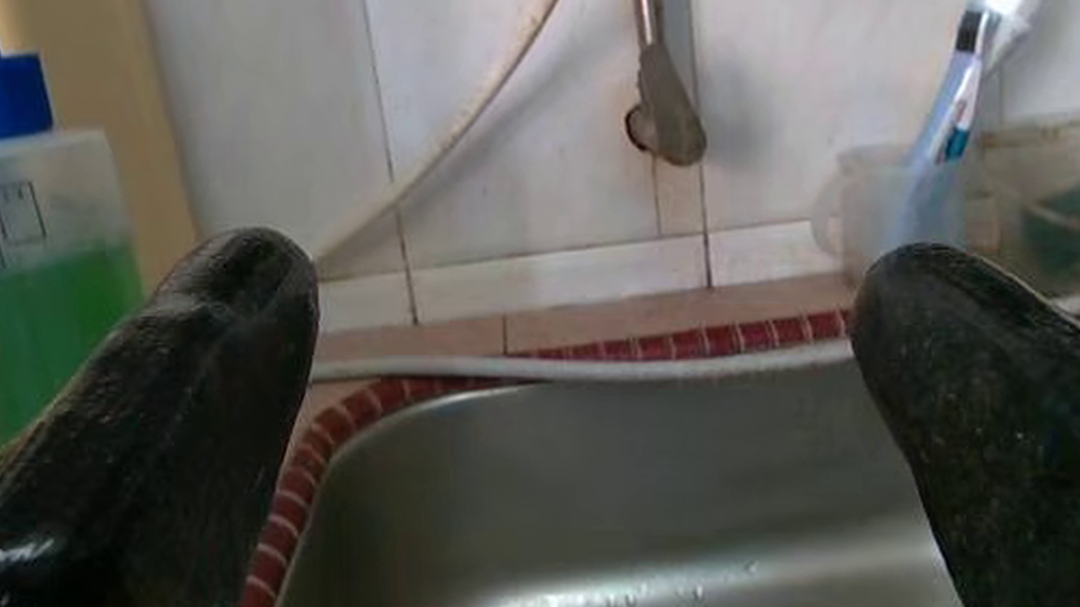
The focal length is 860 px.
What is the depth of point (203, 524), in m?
0.071
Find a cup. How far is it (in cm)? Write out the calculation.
Location: (885, 205)
Opposite edges: (814, 215), (967, 215)
Apparent size = 967 − 814 = 153 px
Actual size ≈ 8.6 cm
Distance = focal length × actual size / apparent size = 860 × 8.6 / 153 = 48.3 cm
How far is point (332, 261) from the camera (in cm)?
54.9
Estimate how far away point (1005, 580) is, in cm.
7.4
